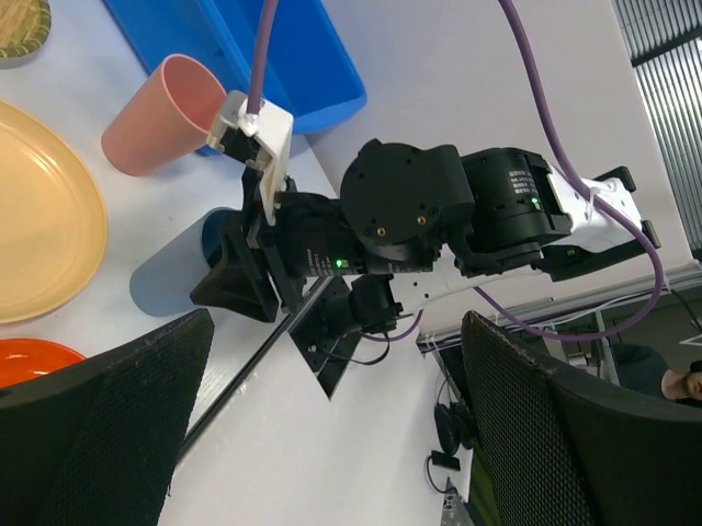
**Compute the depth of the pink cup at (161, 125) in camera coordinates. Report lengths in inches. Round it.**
Maybe 16 in.

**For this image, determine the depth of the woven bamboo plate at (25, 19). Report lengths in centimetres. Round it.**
I'd say 42 cm.

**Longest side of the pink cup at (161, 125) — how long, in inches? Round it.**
6 in, roughly.

